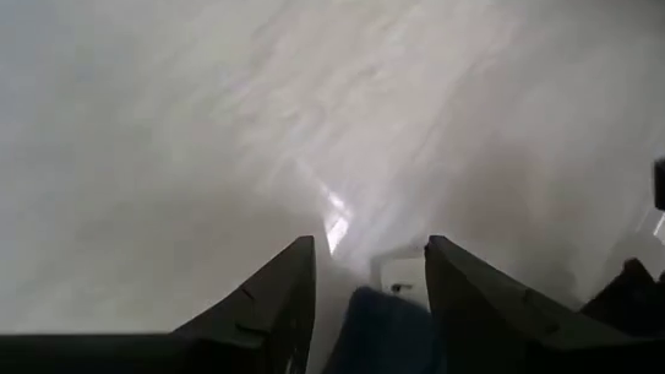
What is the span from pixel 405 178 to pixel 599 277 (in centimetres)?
14.1

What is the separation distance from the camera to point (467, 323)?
0.253ft

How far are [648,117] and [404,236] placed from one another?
0.184m

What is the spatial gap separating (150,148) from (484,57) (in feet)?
0.541

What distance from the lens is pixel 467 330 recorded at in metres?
0.077

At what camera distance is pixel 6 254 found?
135 millimetres

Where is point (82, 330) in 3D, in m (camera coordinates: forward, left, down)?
(0.142, 0.091, 0.052)

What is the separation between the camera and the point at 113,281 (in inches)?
5.70

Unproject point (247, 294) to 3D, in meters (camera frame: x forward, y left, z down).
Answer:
(0.071, 0.015, 0.019)

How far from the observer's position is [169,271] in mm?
152

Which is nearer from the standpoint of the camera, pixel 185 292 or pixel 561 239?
pixel 185 292

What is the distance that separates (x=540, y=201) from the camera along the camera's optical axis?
0.214 m

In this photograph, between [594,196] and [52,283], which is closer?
[52,283]

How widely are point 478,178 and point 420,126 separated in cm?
4.1

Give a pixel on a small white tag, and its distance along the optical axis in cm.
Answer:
(402, 274), 18.6 cm

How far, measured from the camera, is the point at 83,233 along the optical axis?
5.63 inches

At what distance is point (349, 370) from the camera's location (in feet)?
0.574
